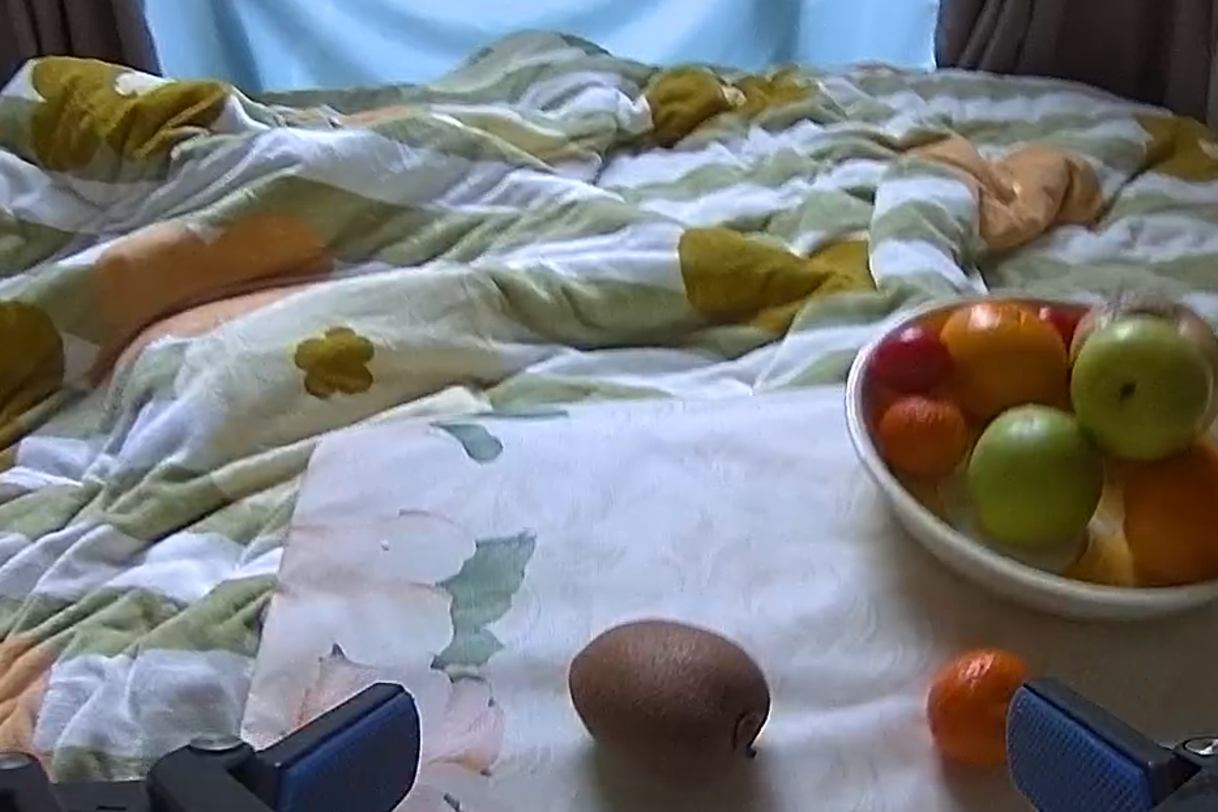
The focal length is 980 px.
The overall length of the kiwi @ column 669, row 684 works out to 6 cm.
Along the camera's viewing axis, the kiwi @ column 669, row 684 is 28 cm out.
